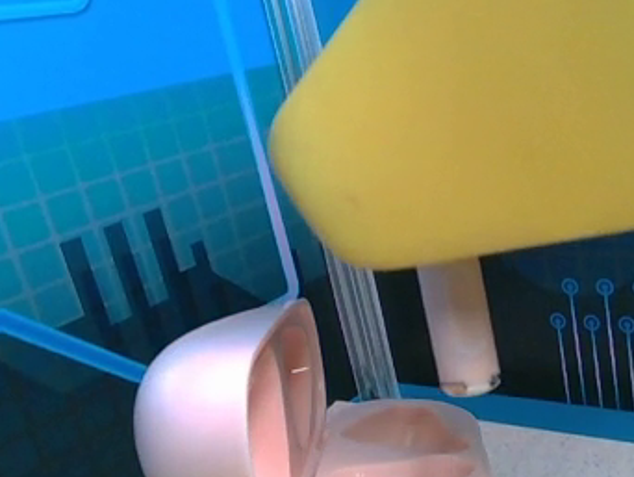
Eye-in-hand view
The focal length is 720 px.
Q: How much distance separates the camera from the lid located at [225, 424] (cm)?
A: That's 6.4 centimeters.
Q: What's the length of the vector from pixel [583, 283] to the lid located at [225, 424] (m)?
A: About 0.691 meters.
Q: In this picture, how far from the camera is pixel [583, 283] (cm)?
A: I'd say 69.8 centimeters.
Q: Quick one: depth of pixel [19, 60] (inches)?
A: That's 24.4 inches.
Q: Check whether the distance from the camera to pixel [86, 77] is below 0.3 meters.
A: No.
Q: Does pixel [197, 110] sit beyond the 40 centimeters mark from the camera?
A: Yes.
